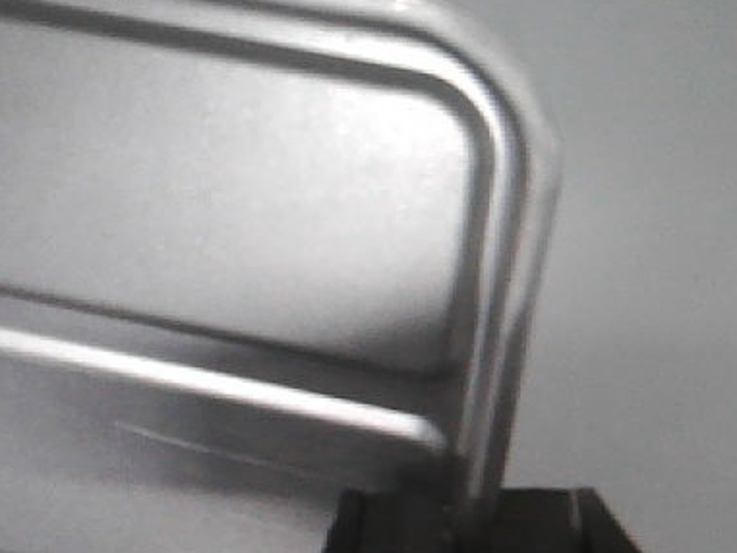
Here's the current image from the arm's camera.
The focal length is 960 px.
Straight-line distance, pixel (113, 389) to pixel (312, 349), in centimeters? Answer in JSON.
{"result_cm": 3}

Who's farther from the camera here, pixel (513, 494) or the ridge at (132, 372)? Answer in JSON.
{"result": "ridge at (132, 372)"}

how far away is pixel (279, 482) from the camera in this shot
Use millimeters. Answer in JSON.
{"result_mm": 130}

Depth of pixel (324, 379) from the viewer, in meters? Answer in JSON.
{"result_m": 0.13}

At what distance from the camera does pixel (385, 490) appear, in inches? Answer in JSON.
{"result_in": 5}

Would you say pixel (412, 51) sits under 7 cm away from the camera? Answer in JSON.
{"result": false}

